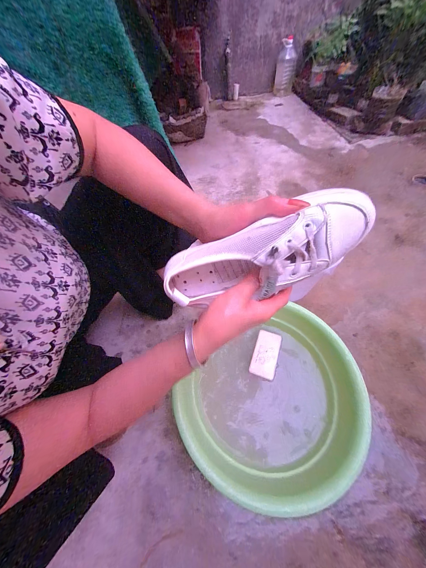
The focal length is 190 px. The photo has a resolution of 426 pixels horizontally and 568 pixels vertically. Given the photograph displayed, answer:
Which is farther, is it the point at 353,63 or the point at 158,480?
the point at 353,63

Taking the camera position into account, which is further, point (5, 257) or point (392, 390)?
point (392, 390)

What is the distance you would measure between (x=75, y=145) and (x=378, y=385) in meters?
0.766

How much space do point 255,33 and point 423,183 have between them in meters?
1.899

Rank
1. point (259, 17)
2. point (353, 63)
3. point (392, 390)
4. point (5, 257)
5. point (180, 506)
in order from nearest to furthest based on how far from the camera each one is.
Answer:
point (5, 257) < point (180, 506) < point (392, 390) < point (353, 63) < point (259, 17)

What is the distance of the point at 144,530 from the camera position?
0.358m

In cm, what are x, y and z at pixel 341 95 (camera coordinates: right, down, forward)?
(102.2, -148.9, 150.2)

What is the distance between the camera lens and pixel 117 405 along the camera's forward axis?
243mm

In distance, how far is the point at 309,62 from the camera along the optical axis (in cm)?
155.9

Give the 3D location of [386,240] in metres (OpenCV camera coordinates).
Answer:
(0.749, -0.184, 0.806)

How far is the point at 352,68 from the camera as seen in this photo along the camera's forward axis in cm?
136.5

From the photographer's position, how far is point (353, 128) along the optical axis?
1.368 meters

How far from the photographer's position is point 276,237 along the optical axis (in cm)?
18.2

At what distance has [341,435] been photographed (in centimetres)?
33.8

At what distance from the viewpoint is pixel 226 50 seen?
68.71 inches

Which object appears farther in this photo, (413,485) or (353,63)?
(353,63)

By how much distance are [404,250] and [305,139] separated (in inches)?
42.72

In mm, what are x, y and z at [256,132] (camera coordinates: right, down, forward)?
(337, -1164, 1465)

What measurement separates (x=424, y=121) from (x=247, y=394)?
194.3 cm

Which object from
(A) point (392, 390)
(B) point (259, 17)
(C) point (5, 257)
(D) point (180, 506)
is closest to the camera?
(C) point (5, 257)

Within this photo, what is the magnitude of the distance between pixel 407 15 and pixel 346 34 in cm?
31.9

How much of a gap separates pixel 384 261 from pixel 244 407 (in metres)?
0.772

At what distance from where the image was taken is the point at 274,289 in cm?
20.0
